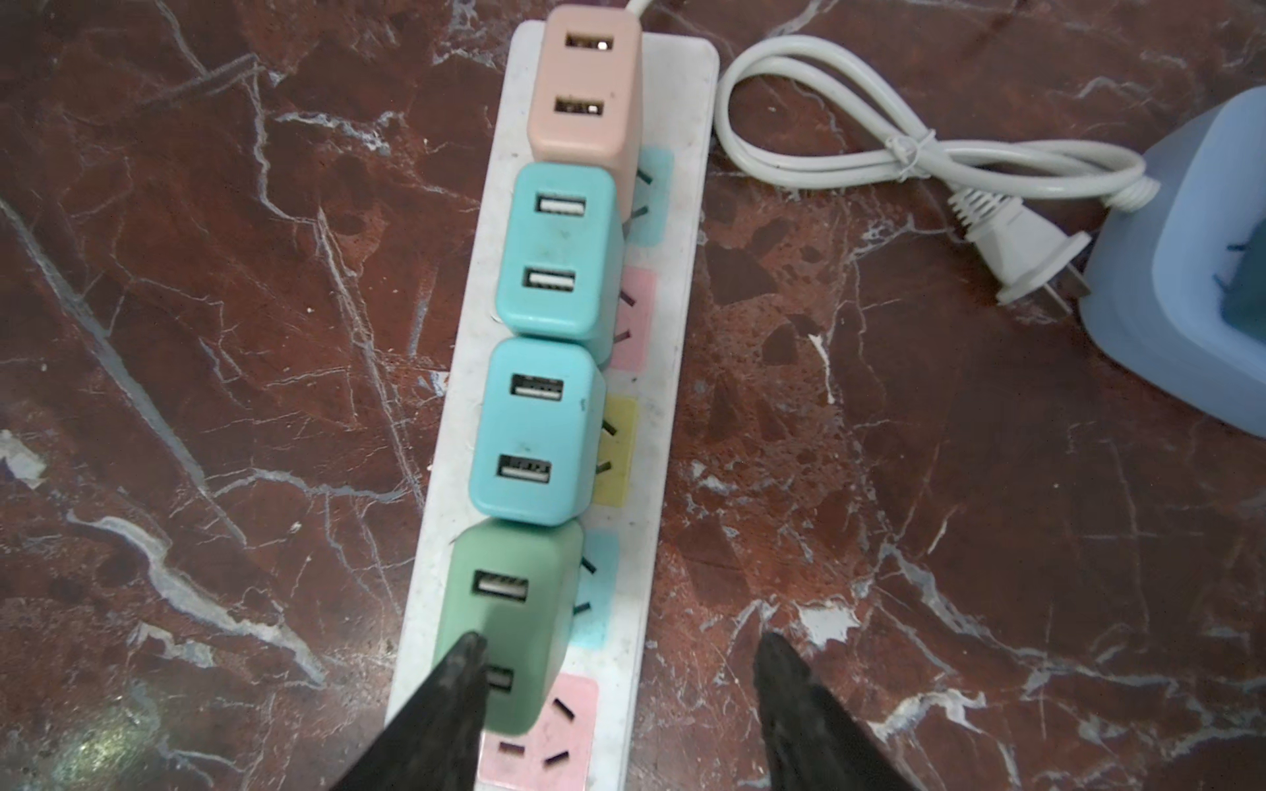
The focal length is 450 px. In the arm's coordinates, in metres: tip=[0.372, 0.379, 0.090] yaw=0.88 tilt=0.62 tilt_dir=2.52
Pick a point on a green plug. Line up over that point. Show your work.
Green plug: pixel (516, 564)
Spot straight below the gripper: (619, 590)
Gap right in the image ≈ -0.021 m
Gap up in the image ≈ 0.016 m
Image right, in the arm's axes = (cos(yaw), sin(yaw)) = (cos(0.88), sin(0.88)) = (0.637, 0.771)
Image up, in the arm's axes = (-sin(yaw), cos(yaw)) = (-0.771, 0.637)
Move = gap right × image right + gap up × image up = -0.021 × (0.637, 0.771) + 0.016 × (-0.771, 0.637) = (-0.026, -0.006) m
Target = tip + move = (0.372, 0.379) + (-0.026, -0.006) = (0.346, 0.373) m
Distance to move = √((-0.026)² + (-0.006)²) = 0.027 m
Already lined up (within 0.02 m)? 0.027 ≥ 0.02, so no
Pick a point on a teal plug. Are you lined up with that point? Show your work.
Teal plug: pixel (564, 234)
Spot straight below the gripper: (619, 590)
Gap right in the image ≈ -0.011 m
Gap up in the image ≈ 0.088 m
Image right, in the arm's axes = (cos(yaw), sin(yaw)) = (cos(0.88), sin(0.88)) = (0.637, 0.771)
Image up, in the arm's axes = (-sin(yaw), cos(yaw)) = (-0.771, 0.637)
Move = gap right × image right + gap up × image up = -0.011 × (0.637, 0.771) + 0.088 × (-0.771, 0.637) = (-0.075, 0.048) m
Target = tip + move = (0.372, 0.379) + (-0.075, 0.048) = (0.297, 0.427) m
Distance to move = √((-0.075)² + 0.048²) = 0.089 m
Lined up (within 0.02 m)? 0.089 ≥ 0.02, so no
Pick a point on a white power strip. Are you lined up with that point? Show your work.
White power strip: pixel (679, 61)
Spot straight below the gripper: (619, 590)
Gap right in the image ≈ 0.024 m
Gap up in the image ≈ 0.174 m
Image right, in the arm's axes = (cos(yaw), sin(yaw)) = (cos(0.88), sin(0.88)) = (0.637, 0.771)
Image up, in the arm's axes = (-sin(yaw), cos(yaw)) = (-0.771, 0.637)
Move = gap right × image right + gap up × image up = 0.024 × (0.637, 0.771) + 0.174 × (-0.771, 0.637) = (-0.119, 0.129) m
Target = tip + move = (0.372, 0.379) + (-0.119, 0.129) = (0.253, 0.508) m
Distance to move = √((-0.119)² + 0.129²) = 0.176 m
Lined up (within 0.02 m)? 0.176 ≥ 0.02, so no
